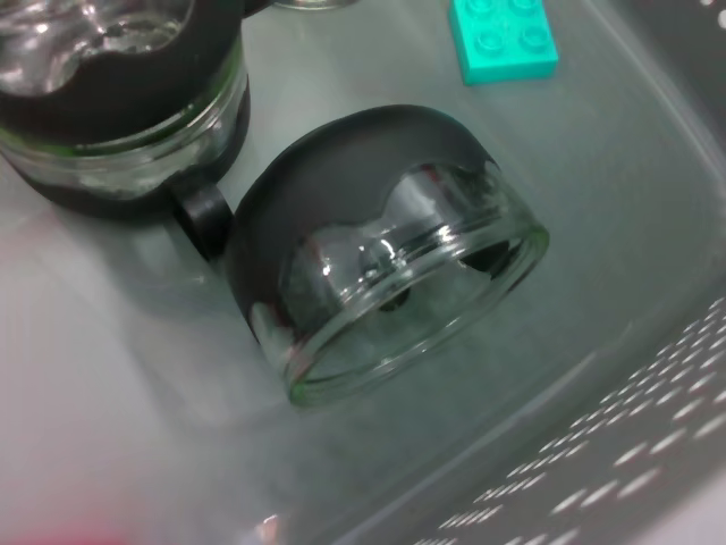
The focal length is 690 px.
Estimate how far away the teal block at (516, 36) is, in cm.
22.5
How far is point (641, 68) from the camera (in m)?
0.242
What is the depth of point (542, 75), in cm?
23.8
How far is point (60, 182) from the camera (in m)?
0.175
